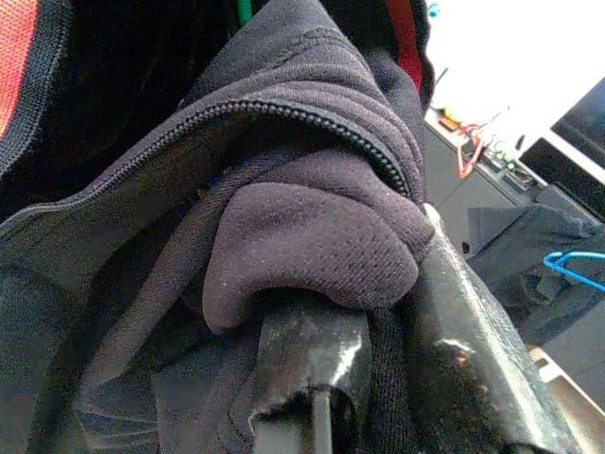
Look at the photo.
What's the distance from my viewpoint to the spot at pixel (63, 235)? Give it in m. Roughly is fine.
The spot at pixel (63, 235) sits about 0.10 m away.
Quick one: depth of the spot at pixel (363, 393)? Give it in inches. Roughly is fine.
That's 2 in.
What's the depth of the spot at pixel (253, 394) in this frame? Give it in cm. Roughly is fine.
6 cm or so.
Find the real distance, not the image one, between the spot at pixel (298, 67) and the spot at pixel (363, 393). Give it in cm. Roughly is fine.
It comes to 6 cm.
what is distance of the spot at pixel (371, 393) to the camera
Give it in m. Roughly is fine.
Approximately 0.06 m.
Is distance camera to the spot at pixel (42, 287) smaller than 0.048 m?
nope
